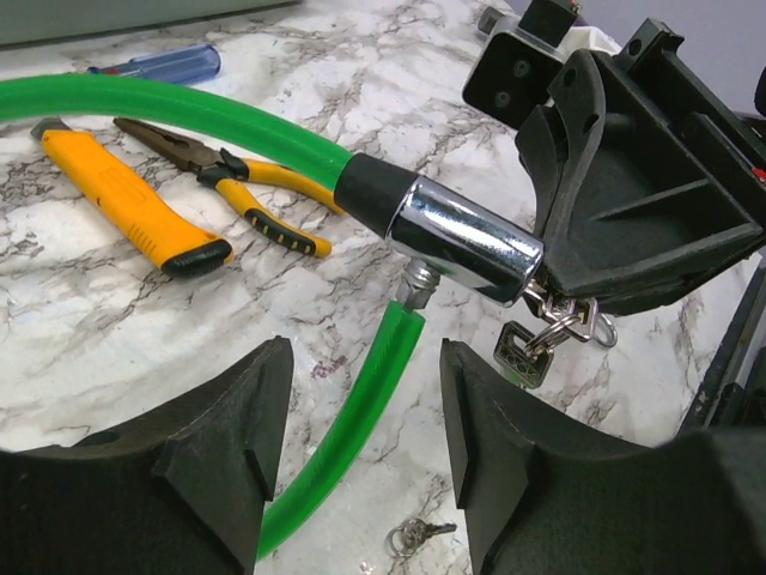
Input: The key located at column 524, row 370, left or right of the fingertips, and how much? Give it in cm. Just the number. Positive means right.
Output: 4.8
